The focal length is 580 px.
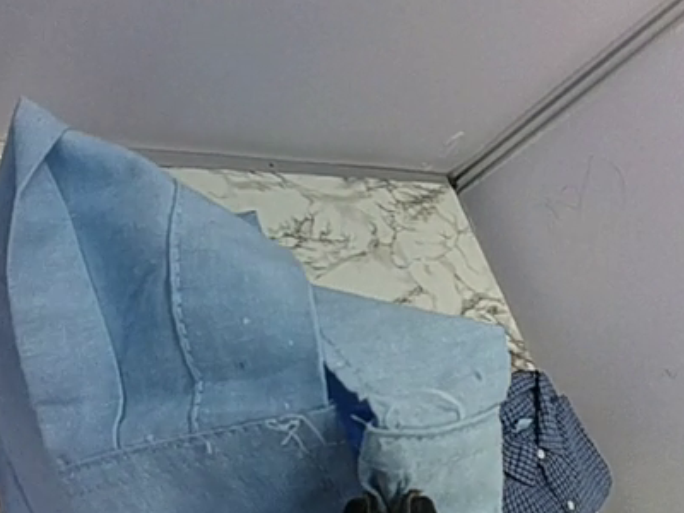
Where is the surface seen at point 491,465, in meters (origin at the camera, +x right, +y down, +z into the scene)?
(0.028, 0.040, 0.101)

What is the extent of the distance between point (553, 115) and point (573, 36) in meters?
0.170

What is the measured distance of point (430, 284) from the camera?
791mm

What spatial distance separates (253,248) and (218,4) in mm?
413

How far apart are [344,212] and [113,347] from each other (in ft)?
2.107

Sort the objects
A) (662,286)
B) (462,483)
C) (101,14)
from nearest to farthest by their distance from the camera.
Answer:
(462,483), (101,14), (662,286)

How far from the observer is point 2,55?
0.425 metres

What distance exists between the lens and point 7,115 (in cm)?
49.0

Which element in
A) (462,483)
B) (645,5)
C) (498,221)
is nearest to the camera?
(462,483)

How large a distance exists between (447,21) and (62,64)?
40.6cm

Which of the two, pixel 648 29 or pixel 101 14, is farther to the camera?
pixel 648 29

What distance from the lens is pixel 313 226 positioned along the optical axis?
28.16 inches

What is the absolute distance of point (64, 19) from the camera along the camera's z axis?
42.1cm

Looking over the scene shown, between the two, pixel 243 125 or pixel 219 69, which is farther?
pixel 243 125

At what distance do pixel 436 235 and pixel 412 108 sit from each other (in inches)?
8.05

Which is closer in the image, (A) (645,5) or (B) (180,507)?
(B) (180,507)

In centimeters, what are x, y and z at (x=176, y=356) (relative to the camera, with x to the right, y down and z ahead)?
(-3.7, 2.3, 12.6)

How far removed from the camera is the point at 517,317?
3.054 feet

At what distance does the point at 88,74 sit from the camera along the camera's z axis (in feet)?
1.605

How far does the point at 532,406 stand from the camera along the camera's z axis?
677 millimetres

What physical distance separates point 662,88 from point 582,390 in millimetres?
483

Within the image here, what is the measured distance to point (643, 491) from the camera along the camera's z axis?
2.491 feet

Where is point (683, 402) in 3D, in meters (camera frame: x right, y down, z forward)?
(0.489, 0.219, 0.716)
